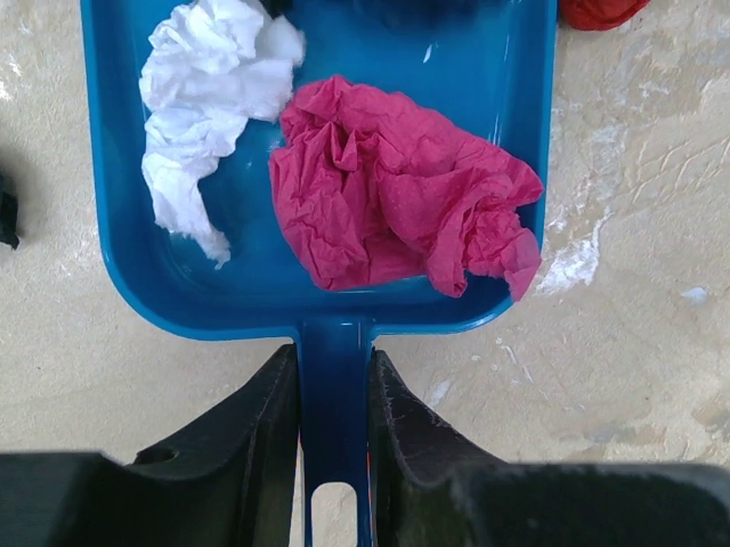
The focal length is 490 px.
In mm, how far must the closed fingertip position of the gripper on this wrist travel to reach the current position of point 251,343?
35

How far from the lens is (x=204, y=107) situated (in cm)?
12.4

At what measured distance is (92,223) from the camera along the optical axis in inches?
6.00

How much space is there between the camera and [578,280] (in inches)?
6.65

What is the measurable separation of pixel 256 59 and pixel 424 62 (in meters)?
0.049

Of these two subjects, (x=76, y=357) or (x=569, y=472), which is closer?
(x=569, y=472)

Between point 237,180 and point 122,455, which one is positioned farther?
point 122,455

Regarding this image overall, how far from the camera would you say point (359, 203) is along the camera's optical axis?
12.1cm

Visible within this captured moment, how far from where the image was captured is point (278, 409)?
0.331ft

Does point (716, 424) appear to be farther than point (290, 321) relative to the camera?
Yes

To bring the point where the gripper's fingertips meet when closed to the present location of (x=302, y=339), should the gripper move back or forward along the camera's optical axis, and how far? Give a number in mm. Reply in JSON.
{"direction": "back", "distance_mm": 22}

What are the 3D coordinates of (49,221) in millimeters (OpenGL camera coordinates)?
(-99, 16, -151)

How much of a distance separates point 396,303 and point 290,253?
3.5cm

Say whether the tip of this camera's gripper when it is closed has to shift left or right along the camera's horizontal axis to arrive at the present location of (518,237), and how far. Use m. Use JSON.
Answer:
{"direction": "right", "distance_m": 0.047}

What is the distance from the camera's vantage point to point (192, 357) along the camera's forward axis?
16.6cm

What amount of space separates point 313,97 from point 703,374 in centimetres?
17.2

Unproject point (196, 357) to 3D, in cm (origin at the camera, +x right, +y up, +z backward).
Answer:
(-5.8, -2.9, -16.6)

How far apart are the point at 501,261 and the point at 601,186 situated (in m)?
0.065

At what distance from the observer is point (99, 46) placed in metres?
0.118

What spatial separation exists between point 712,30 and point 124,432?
0.767ft

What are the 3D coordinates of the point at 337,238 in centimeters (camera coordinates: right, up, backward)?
(-0.7, 0.8, -11.9)

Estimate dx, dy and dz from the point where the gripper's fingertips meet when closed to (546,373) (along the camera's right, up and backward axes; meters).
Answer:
(0.075, -0.011, -0.029)

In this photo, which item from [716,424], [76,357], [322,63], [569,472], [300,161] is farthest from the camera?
[716,424]

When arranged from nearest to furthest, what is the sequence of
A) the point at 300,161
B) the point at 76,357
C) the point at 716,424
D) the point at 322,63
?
the point at 300,161 < the point at 322,63 < the point at 76,357 < the point at 716,424

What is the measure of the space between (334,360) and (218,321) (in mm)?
32

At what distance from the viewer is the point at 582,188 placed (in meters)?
0.161

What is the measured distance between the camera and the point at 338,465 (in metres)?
0.125
